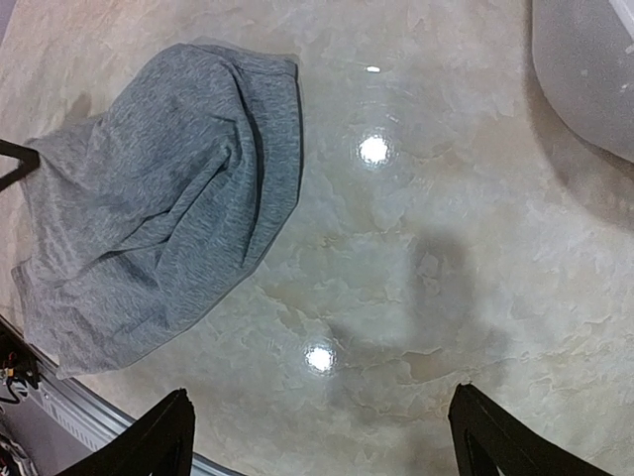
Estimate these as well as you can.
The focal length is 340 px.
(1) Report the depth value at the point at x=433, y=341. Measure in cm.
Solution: Approximately 23.6 cm.
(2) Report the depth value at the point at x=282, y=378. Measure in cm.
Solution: Approximately 26.9 cm.
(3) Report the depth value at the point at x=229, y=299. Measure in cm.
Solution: Approximately 27.4 cm.
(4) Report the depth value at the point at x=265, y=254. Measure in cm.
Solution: Approximately 26.1 cm.
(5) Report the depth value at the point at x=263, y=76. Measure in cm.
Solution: Approximately 24.6 cm.
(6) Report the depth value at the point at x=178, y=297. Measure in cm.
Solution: Approximately 26.8 cm.
